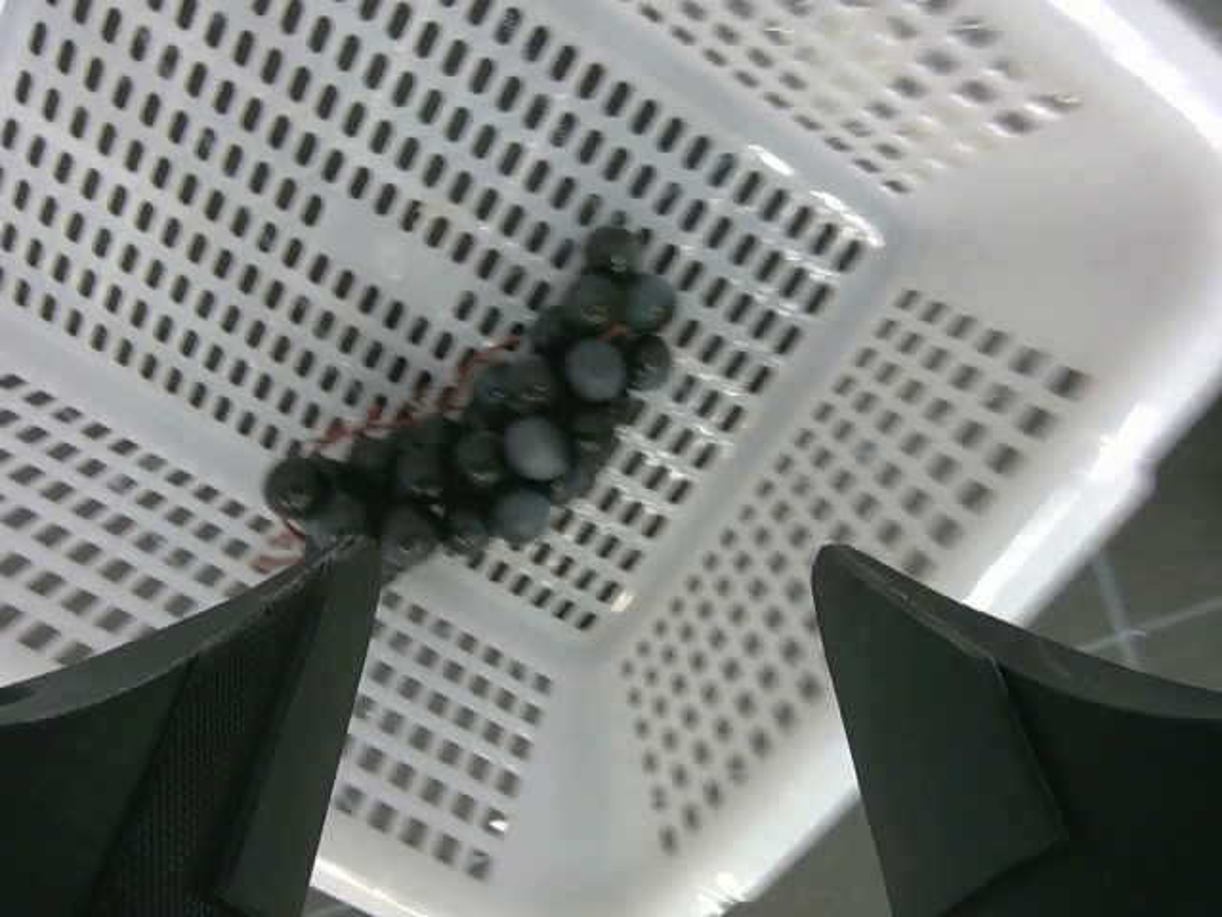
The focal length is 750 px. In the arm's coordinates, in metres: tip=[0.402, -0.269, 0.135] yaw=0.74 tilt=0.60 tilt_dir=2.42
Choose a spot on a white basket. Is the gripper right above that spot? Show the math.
White basket: at (930, 214)
Going straight down, the gripper lands at: (619, 445)
Error right in the image ≈ 0.085 m
Error up in the image ≈ 0.068 m
Image right, in the arm's axes = (cos(yaw), sin(yaw)) = (cos(0.74), sin(0.74)) = (0.738, 0.674)
Image up, in the arm's axes = (-sin(yaw), cos(yaw)) = (-0.674, 0.738)
Move = error right × image right + error up × image up = 0.085 × (0.738, 0.674) + 0.068 × (-0.674, 0.738) = (0.017, 0.107) m
Target = tip + move = (0.402, -0.269) + (0.017, 0.107) = (0.419, -0.162) m
Length of the move = √(0.017² + 0.107²) = 0.108 m
Lined up (within 0.02 m)? 0.108 ≥ 0.02, so no
